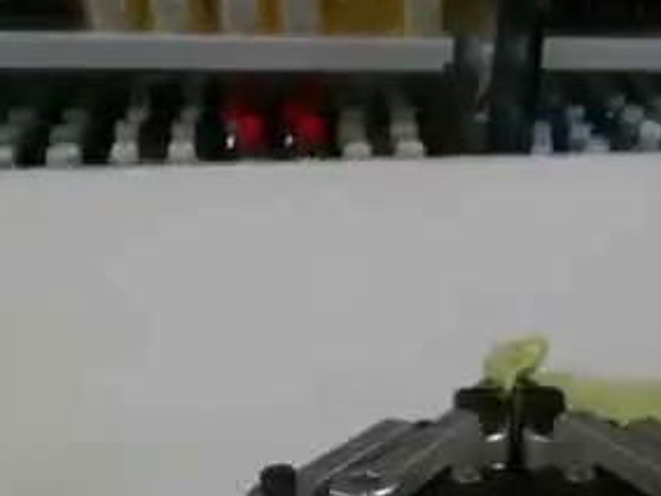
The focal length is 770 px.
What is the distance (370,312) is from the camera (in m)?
0.336

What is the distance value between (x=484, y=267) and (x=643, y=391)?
0.341 ft

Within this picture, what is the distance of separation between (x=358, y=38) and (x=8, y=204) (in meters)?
0.607

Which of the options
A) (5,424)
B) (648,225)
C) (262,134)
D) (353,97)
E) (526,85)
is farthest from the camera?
(353,97)

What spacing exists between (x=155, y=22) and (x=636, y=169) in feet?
2.147

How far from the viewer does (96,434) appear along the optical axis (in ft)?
0.910

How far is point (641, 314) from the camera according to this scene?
13.05 inches

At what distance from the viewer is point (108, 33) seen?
36.69 inches

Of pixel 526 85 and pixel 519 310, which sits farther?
pixel 526 85

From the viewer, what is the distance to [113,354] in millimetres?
314

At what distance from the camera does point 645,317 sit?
330 mm

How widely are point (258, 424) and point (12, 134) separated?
2.907 ft

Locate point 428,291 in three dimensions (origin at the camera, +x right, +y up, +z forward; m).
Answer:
(0.045, -0.019, 0.350)

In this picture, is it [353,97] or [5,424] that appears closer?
[5,424]

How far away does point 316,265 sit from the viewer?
1.208 ft

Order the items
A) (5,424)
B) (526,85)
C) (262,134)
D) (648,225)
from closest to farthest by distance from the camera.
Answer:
(5,424), (648,225), (526,85), (262,134)

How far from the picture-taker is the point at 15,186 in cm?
43.8

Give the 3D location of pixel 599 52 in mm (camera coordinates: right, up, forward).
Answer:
(349, 254, 952)

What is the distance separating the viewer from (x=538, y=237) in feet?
1.286

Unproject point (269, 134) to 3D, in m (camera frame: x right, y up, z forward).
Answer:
(-0.076, 0.150, 1.035)

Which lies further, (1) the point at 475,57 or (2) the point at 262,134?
(2) the point at 262,134

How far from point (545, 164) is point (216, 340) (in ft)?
0.817

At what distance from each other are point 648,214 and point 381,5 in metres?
0.617
